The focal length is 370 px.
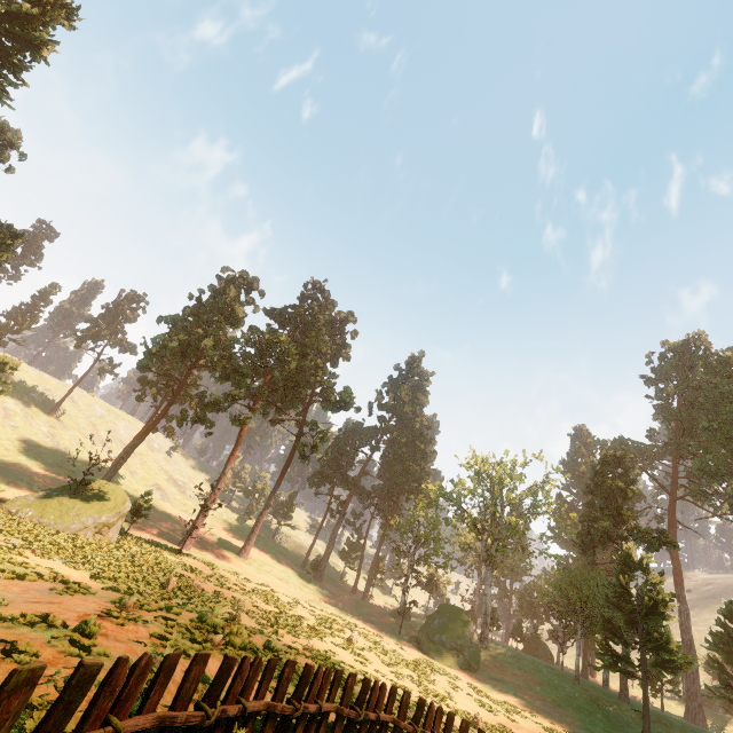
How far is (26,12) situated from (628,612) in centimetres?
6766

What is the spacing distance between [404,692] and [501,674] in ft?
115

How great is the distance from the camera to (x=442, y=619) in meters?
39.2

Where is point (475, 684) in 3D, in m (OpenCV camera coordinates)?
(9.28, 26.96, 31.09)

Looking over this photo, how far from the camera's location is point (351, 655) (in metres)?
22.2

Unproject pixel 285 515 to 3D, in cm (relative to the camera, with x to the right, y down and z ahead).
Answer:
(-1449, 2681, 6575)

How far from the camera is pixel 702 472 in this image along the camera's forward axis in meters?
46.6

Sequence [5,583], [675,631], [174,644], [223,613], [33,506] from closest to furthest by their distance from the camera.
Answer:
[174,644] < [5,583] < [223,613] < [33,506] < [675,631]

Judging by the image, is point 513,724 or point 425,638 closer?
point 513,724

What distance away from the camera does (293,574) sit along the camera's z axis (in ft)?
162

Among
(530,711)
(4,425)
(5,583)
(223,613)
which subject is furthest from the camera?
(4,425)

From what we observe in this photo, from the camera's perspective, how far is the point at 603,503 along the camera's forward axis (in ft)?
130

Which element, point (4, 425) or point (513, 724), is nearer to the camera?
point (513, 724)

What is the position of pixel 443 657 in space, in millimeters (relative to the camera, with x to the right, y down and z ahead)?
(7330, 27637, 34750)

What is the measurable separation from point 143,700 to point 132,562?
73.0 feet

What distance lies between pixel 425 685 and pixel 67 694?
27029 millimetres

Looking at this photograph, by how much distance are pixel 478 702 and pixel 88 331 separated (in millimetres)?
68805

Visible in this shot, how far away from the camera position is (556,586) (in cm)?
3884

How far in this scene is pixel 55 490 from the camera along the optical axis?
2505cm

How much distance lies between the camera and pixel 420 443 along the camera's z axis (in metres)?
59.9

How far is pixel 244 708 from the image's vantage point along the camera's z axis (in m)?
5.70

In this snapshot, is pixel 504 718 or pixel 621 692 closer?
pixel 504 718

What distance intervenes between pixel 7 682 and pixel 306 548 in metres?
74.4
